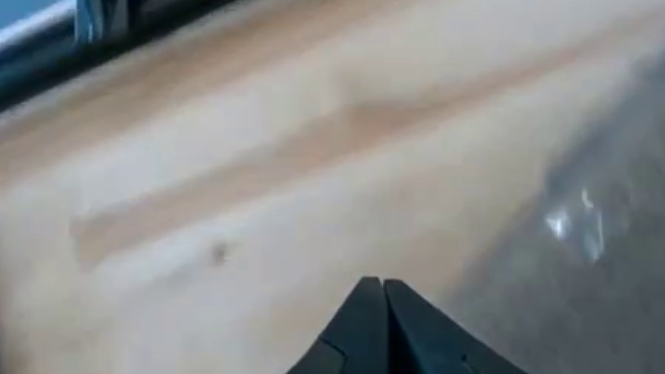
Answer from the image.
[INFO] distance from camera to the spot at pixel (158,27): 24.0 cm
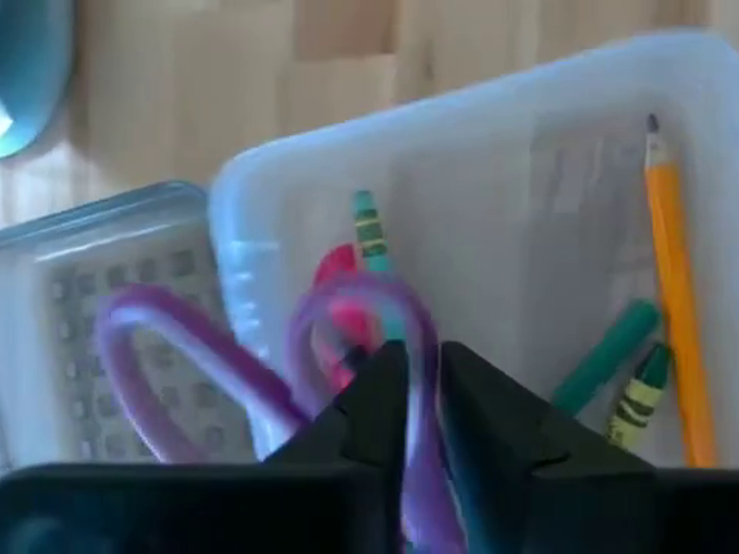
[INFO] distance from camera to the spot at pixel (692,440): 12.7 cm
